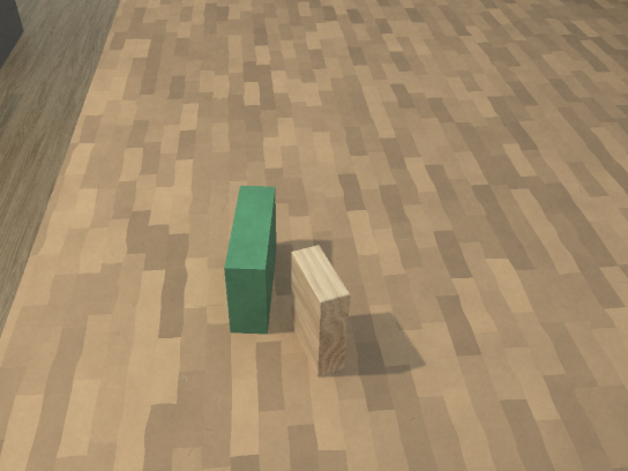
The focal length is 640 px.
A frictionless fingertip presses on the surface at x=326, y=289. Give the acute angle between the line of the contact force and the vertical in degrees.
0
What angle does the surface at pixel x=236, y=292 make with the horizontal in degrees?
90
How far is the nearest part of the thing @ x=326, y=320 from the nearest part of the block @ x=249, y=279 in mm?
19
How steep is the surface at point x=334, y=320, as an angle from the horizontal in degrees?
90
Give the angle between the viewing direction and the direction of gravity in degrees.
50
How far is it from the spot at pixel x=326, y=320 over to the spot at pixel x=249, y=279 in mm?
71
